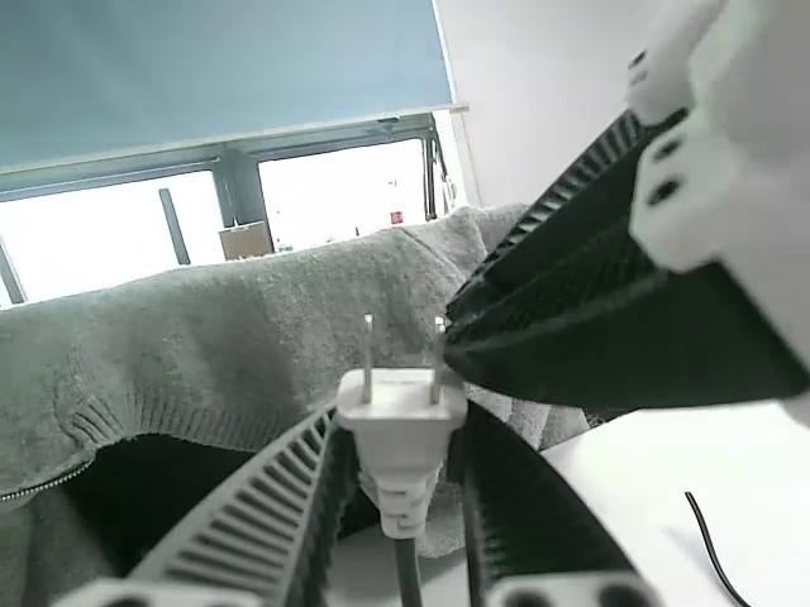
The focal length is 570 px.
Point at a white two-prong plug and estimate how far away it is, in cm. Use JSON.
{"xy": [403, 414], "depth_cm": 10.9}
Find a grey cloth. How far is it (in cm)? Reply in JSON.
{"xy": [211, 354], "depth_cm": 38.4}
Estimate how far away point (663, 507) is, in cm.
36.5
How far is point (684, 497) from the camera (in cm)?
37.1
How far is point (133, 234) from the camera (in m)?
1.874
